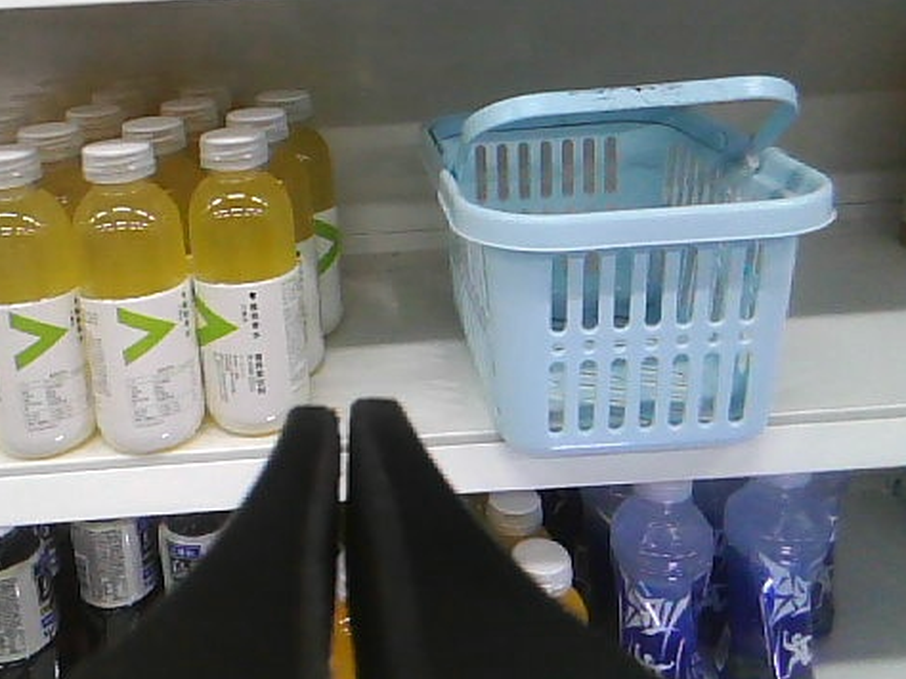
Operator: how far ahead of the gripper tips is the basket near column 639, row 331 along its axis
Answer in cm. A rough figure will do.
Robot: About 34 centimetres, forward only.
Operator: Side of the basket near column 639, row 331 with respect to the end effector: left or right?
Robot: The basket near column 639, row 331? right.
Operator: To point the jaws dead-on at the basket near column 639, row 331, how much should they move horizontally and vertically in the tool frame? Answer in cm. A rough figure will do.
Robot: It's 17 centimetres right and 16 centimetres down.
